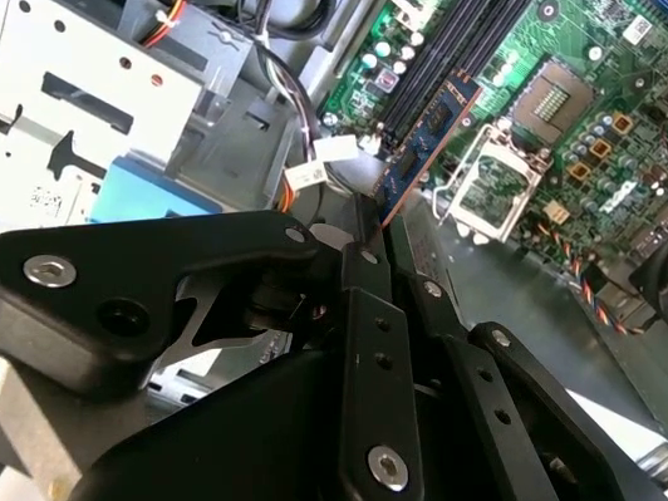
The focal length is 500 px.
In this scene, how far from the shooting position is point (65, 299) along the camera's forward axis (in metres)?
0.068

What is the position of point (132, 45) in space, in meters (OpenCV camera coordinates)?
(-0.062, -0.063, 0.152)

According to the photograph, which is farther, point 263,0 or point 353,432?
point 263,0

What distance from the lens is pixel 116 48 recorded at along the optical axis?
0.152 metres

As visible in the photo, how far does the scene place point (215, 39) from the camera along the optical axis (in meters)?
0.245

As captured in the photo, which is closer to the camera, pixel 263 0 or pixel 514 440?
pixel 514 440

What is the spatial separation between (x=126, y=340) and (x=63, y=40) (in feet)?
0.410

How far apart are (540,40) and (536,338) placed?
0.170 m

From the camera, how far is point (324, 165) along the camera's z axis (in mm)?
310

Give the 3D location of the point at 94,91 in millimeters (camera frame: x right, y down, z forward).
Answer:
(-76, -51, 158)

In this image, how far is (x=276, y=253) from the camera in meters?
0.103

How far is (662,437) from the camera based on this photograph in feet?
0.809

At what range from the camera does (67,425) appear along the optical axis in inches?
2.52

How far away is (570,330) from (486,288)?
0.068 m

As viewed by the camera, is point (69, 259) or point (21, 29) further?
point (21, 29)

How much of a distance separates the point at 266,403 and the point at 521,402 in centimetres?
5.7

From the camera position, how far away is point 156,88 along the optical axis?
158mm

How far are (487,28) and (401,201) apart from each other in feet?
0.599

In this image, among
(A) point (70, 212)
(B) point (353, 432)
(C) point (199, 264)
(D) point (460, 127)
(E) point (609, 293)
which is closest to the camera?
(B) point (353, 432)

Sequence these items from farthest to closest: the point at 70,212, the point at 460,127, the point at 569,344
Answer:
the point at 460,127
the point at 569,344
the point at 70,212

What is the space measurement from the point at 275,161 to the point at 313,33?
11.2cm

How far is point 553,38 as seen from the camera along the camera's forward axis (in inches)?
11.00

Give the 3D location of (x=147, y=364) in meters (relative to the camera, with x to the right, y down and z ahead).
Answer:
(-0.025, 0.016, 0.069)
